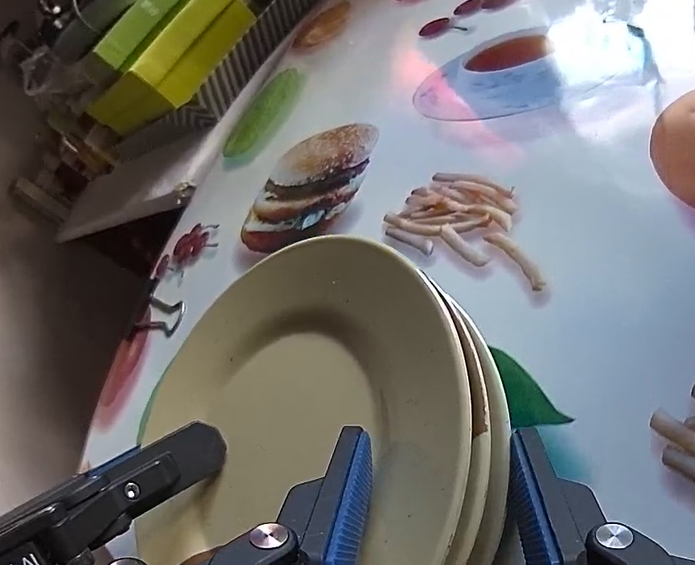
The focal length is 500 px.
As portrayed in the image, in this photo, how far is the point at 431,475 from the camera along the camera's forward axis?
0.338 ft

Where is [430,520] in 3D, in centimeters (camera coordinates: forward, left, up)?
(9.7, -1.7, -5.1)

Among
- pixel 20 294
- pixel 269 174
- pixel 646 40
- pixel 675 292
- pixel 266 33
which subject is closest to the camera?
pixel 675 292

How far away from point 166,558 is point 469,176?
7.31 inches

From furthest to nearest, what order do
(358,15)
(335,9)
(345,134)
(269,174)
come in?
(335,9) > (358,15) > (269,174) > (345,134)

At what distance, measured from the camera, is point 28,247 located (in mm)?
906

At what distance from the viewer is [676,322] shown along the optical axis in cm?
10.8

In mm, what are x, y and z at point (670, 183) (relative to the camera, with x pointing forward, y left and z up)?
(127, -98, 33)

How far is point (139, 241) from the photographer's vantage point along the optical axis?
38.50 inches

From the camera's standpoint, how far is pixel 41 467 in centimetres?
90.7

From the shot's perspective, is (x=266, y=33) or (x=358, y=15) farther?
(x=266, y=33)

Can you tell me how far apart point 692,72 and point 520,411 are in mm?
140

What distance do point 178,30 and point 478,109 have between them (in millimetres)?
383

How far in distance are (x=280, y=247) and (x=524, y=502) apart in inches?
7.38

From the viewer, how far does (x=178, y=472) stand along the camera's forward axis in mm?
151

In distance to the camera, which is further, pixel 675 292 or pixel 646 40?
pixel 646 40

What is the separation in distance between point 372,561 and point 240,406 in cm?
8.6

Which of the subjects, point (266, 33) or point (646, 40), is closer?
point (646, 40)

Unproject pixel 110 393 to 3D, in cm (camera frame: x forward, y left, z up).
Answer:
(31.9, 17.2, -7.5)

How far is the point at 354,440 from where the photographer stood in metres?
0.113

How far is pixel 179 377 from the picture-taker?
19.6 cm

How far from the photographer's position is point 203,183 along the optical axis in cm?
37.9

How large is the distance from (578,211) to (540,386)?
0.196 feet
